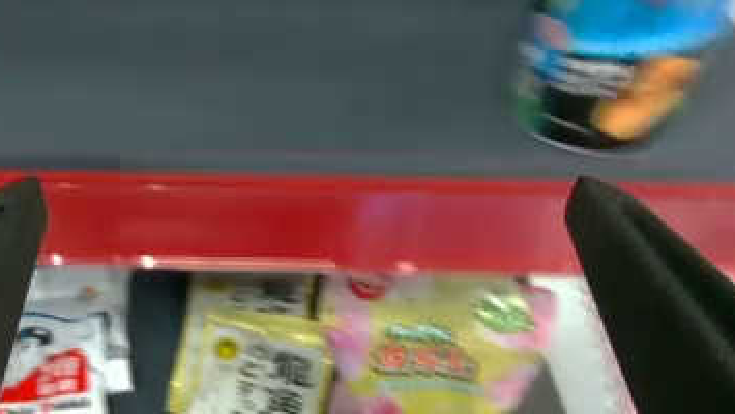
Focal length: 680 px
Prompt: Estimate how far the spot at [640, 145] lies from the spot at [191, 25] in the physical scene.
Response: 21.5 centimetres

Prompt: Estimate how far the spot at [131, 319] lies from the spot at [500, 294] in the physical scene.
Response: 38.6 centimetres

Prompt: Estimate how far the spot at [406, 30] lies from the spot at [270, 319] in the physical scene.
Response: 40.9 centimetres

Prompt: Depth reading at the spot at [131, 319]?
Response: 68.8 centimetres

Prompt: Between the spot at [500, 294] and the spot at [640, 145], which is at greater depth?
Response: the spot at [500, 294]

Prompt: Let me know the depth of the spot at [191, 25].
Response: 33.9 centimetres

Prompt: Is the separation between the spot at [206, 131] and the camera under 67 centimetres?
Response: yes

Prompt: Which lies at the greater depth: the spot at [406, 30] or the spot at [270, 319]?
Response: the spot at [270, 319]

